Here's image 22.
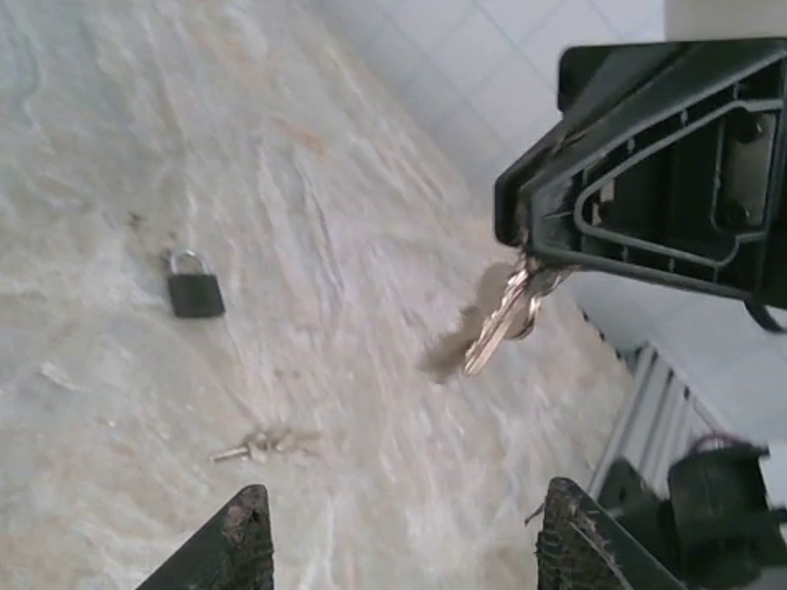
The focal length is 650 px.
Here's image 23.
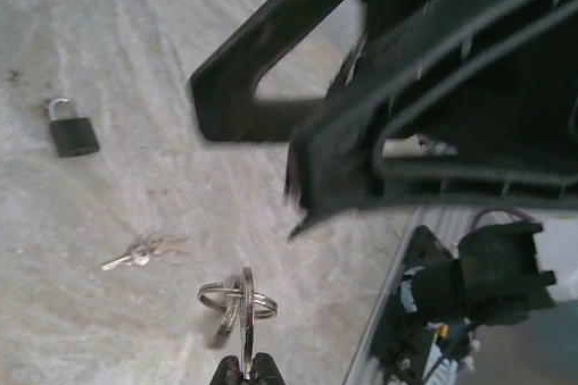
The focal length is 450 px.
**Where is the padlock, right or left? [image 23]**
Left

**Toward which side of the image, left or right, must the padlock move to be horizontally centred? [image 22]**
Right

